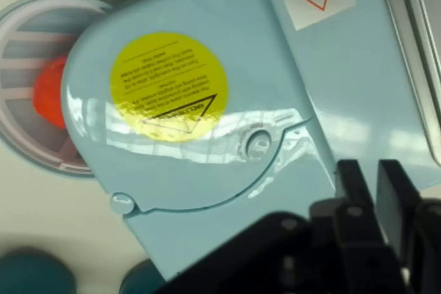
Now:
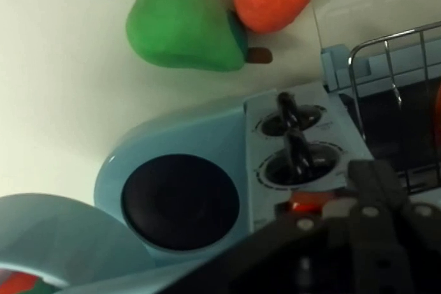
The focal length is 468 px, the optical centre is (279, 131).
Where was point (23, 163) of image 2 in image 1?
hidden
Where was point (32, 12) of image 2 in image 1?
out of view
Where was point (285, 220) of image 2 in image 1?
on the gripper
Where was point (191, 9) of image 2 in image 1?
out of view
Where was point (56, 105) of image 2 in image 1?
hidden
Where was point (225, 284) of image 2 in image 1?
on the gripper
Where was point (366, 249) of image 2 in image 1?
on the gripper
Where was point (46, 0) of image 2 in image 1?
out of view
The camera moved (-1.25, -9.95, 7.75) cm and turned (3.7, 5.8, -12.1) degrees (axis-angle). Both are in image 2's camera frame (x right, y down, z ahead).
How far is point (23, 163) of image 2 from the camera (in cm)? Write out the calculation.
Same point in image 1: hidden, so can't triangulate
Estimated depth ≈ 37.8 cm
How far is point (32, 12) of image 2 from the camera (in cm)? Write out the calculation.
Same point in image 1: out of view, so can't triangulate
Estimated depth ≈ 33.2 cm
